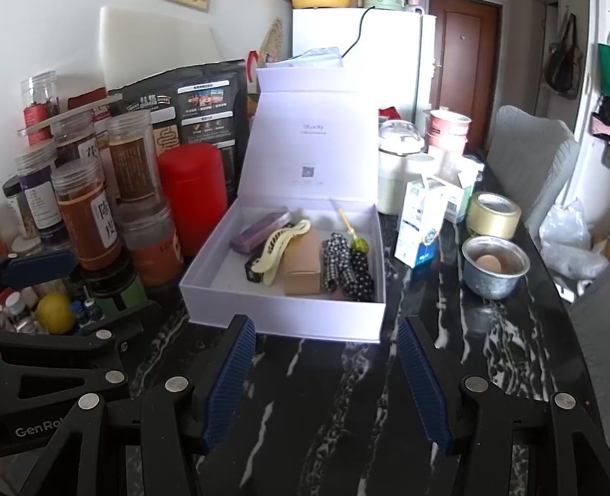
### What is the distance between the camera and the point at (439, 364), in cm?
Approx. 8.8 cm

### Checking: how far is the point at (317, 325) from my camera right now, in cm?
Approx. 33.1 cm

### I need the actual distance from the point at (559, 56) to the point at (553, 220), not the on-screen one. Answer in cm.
Approx. 116.9 cm

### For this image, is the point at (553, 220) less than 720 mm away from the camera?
Nope

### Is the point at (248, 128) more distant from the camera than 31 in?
Nope

